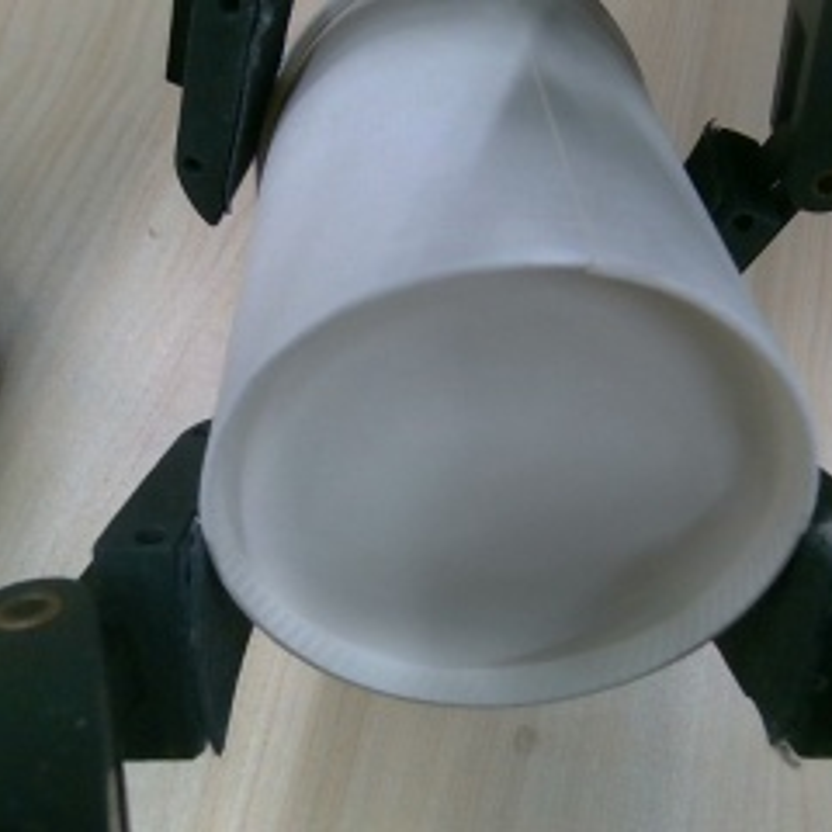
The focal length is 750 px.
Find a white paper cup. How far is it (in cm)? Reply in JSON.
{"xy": [507, 494], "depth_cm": 7.2}
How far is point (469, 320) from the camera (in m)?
0.062
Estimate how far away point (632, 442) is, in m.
0.070
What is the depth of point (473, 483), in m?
0.071
